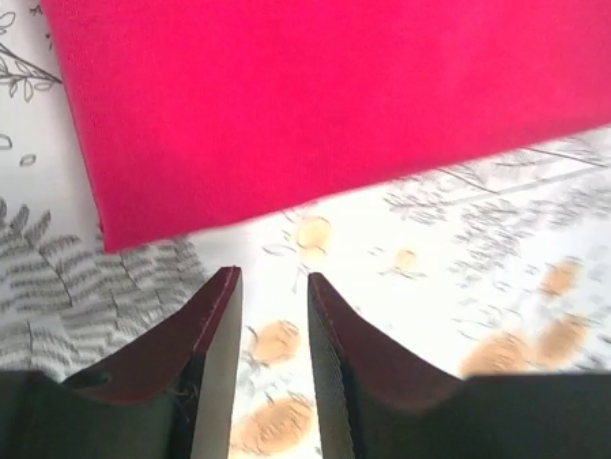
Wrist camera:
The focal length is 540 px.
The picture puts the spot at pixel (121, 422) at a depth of 4.3 cm.
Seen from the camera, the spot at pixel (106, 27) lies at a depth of 12.6 cm.
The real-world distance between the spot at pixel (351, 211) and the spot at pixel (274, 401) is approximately 7.9 cm.
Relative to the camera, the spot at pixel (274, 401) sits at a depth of 20.5 cm.
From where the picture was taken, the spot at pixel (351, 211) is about 18.6 cm away.
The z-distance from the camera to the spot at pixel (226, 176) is 15.4 cm.
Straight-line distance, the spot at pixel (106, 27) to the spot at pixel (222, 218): 6.2 cm.
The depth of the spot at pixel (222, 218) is 16.0 cm.
